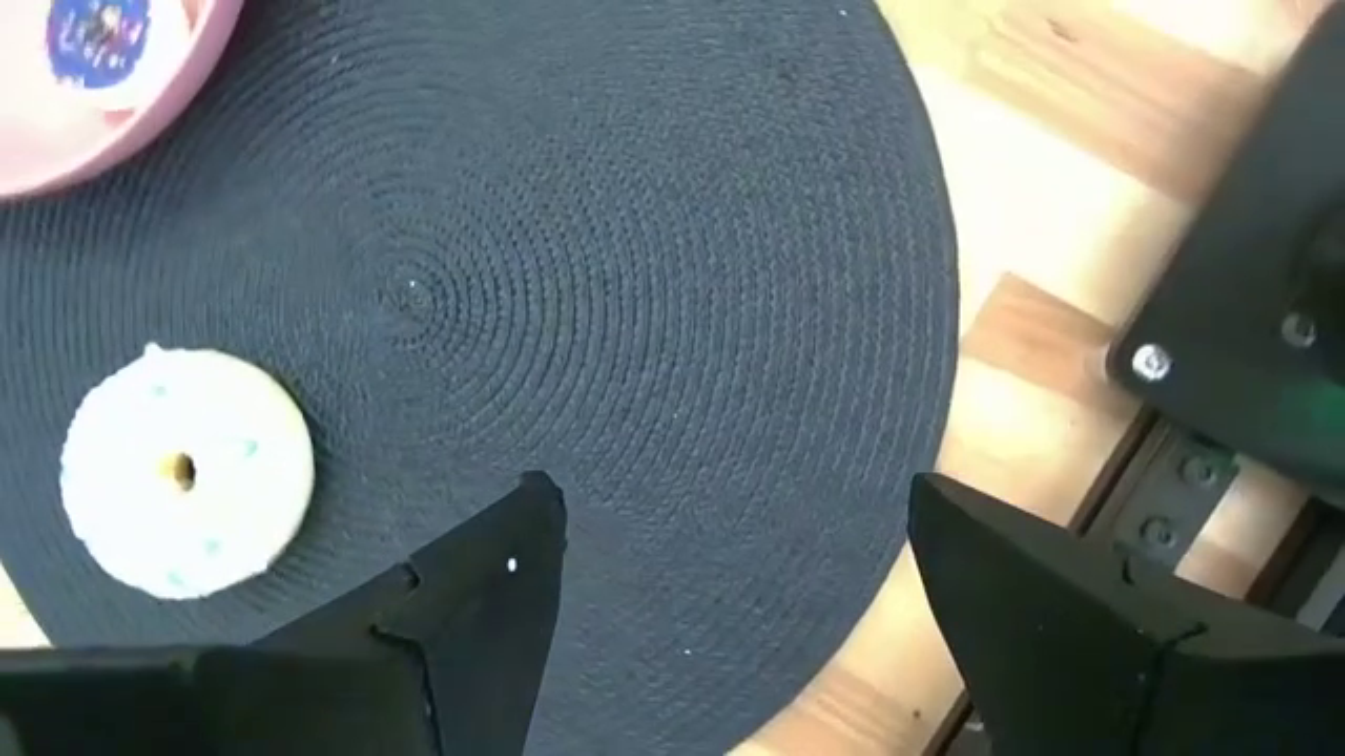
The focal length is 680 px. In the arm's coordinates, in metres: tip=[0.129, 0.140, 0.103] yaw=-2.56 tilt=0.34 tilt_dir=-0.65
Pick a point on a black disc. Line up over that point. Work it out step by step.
Black disc: pixel (553, 221)
Going straight down, the gripper lands at: (745, 424)
Gap right in the image ~ -0.066 m
Gap up in the image ~ 0.070 m
Image right, in the arm's axes = (cos(yaw), sin(yaw)) = (cos(-2.56), sin(-2.56)) = (-0.836, -0.549)
Image up, in the arm's axes = (-sin(yaw), cos(yaw)) = (0.549, -0.836)
Move = gap right * image right + gap up * image up = -0.066 * (-0.836, -0.549) + 0.070 * (0.549, -0.836) = (0.094, -0.022) m
Target = tip + move = (0.129, 0.140) + (0.094, -0.022) = (0.223, 0.118) m
Distance to move = sqrt(0.094**2 + (-0.022)**2) = 0.097 m
Lined up already (within 0.02 m)? 0.097 >= 0.02, so no
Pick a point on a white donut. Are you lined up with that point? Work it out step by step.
White donut: pixel (190, 448)
Going straight down, the gripper lands at: (745, 424)
Gap right in the image ~ -0.181 m
Gap up in the image ~ -0.008 m
Image right, in the arm's axes = (cos(yaw), sin(yaw)) = (cos(-2.56), sin(-2.56)) = (-0.836, -0.549)
Image up, in the arm's axes = (-sin(yaw), cos(yaw)) = (0.549, -0.836)
Move = gap right * image right + gap up * image up = -0.181 * (-0.836, -0.549) + (-0.008) * (0.549, -0.836) = (0.147, 0.106) m
Target = tip + move = (0.129, 0.140) + (0.147, 0.106) = (0.276, 0.246) m
Distance to move = sqrt(0.147**2 + 0.106**2) = 0.181 m
Lined up (within 0.02 m)? 0.181 >= 0.02, so no
